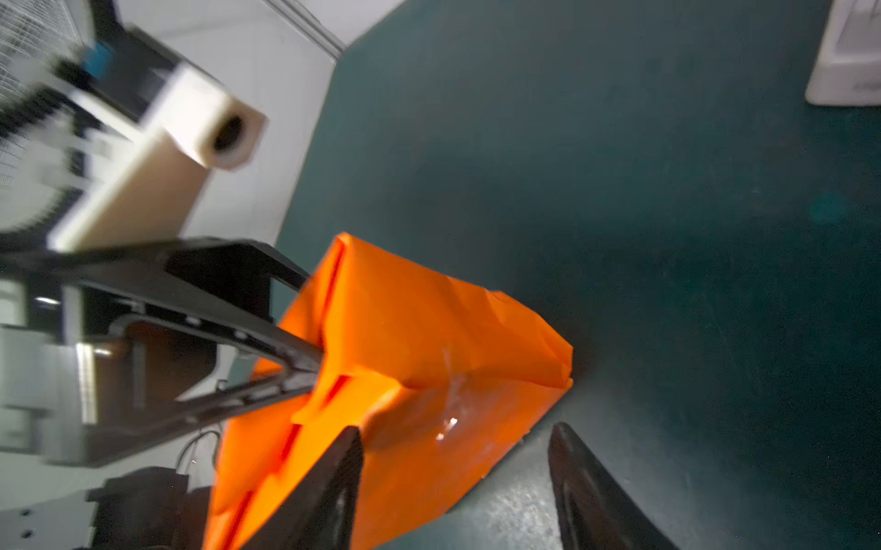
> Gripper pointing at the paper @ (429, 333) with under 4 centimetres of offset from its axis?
Yes.
